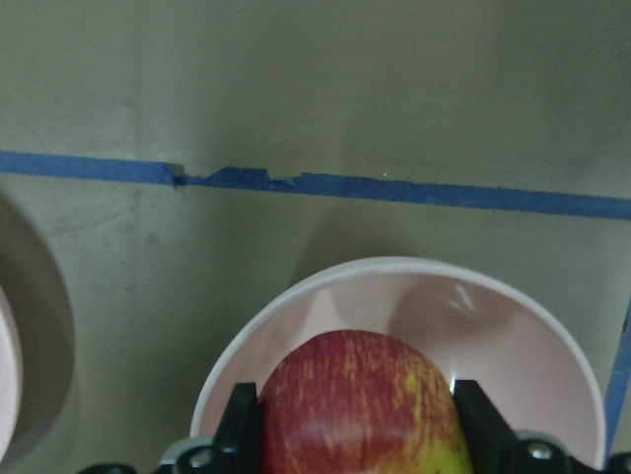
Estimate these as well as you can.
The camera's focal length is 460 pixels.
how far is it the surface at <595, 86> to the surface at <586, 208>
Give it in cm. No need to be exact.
approximately 5 cm
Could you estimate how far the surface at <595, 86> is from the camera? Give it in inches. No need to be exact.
approximately 7 in
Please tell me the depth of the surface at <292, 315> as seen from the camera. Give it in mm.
approximately 205 mm
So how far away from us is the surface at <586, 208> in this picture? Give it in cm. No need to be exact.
approximately 20 cm
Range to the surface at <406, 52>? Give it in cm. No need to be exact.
approximately 18 cm
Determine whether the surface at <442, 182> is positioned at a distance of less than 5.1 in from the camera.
no
